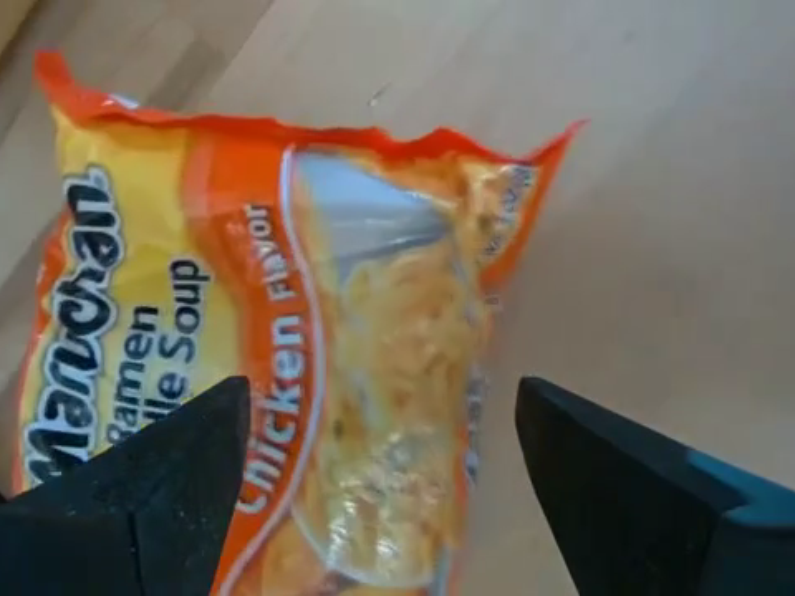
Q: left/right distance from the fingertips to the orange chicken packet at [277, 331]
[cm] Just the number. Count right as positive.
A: -2.1
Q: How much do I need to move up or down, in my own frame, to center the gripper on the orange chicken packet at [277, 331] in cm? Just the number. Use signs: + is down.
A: -1.2
